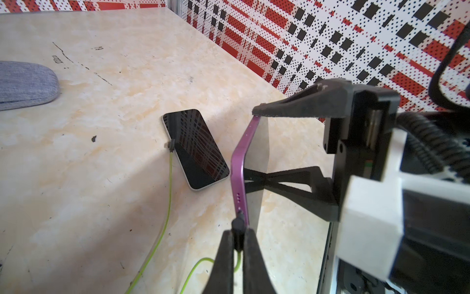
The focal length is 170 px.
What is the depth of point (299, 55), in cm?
48.3
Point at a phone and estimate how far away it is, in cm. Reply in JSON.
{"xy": [204, 166], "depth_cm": 27.3}
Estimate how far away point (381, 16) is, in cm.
35.9
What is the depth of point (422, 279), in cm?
6.5
